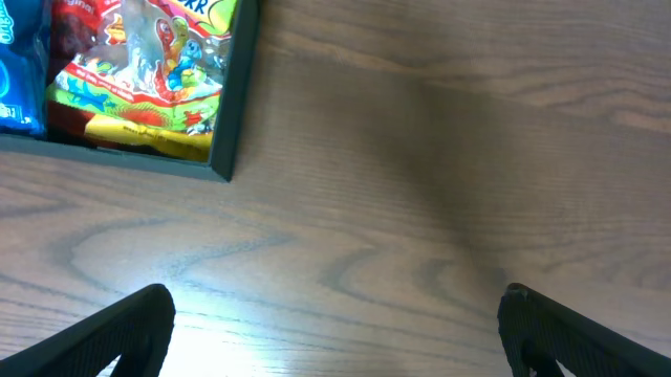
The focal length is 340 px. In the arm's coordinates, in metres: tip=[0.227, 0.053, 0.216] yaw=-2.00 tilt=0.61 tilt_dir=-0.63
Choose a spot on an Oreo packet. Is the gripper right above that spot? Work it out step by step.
Oreo packet: pixel (24, 56)
Going straight down, the gripper lands at: (300, 265)
Offset right in the image ≈ -0.196 m
Offset up in the image ≈ 0.145 m
Image right, in the arm's axes = (cos(yaw), sin(yaw)) = (cos(-2.00), sin(-2.00)) = (-0.416, -0.909)
Image up, in the arm's axes = (-sin(yaw), cos(yaw)) = (0.909, -0.416)
Move = offset right × image right + offset up × image up = -0.196 × (-0.416, -0.909) + 0.145 × (0.909, -0.416) = (0.213, 0.118) m
Goal = tip + move = (0.227, 0.053) + (0.213, 0.118) = (0.440, 0.171) m
Distance to move = √(0.213² + 0.118²) = 0.244 m
Lined up (within 0.02 m)? 0.244 ≥ 0.02, so no
